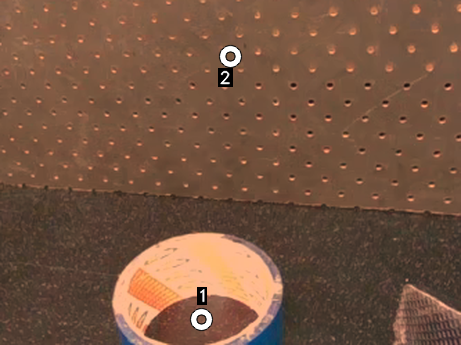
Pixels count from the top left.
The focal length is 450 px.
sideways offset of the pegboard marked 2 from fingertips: right 1.5 cm
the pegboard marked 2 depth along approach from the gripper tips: 27.1 cm
